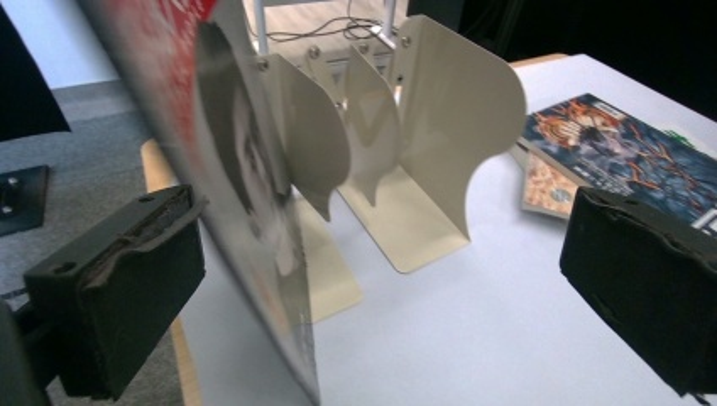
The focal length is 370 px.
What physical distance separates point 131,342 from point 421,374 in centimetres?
25.5

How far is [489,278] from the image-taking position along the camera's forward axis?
33.9cm

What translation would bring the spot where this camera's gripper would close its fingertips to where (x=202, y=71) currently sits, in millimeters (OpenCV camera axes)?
(-78, -64, 46)

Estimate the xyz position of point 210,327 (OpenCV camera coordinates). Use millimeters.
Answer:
(-118, 100, 291)

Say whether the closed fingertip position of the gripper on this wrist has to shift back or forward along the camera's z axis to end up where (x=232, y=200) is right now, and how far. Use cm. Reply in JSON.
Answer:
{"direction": "forward", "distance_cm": 4.8}

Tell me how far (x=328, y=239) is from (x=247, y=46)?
0.183m

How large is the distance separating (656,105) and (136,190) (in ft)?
4.620

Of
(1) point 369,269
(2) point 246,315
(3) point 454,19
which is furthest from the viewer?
(3) point 454,19

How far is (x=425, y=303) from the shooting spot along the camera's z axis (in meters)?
0.318

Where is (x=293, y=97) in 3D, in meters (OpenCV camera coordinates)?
(-0.052, -0.085, 0.295)

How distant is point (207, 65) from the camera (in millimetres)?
168

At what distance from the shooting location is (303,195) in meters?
0.363

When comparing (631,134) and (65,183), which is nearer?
(631,134)

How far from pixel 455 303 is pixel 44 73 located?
1827mm

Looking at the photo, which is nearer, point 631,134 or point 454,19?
point 631,134

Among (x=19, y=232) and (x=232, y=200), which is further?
(x=19, y=232)

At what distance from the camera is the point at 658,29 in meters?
1.231

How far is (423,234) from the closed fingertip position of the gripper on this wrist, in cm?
26.3

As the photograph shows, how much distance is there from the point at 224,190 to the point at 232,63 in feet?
0.335

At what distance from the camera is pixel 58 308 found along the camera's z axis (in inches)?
2.08

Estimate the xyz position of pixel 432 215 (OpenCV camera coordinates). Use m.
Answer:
(0.078, 0.014, 0.386)

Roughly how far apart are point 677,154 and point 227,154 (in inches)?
20.60

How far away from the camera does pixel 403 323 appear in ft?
0.997

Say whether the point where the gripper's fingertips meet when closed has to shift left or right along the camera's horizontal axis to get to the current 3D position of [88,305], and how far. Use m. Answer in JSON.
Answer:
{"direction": "left", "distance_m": 0.049}

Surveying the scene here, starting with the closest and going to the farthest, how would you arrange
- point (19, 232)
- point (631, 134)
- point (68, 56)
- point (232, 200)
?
point (232, 200), point (631, 134), point (19, 232), point (68, 56)

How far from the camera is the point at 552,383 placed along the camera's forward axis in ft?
0.913

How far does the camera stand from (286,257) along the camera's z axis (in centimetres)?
25.7
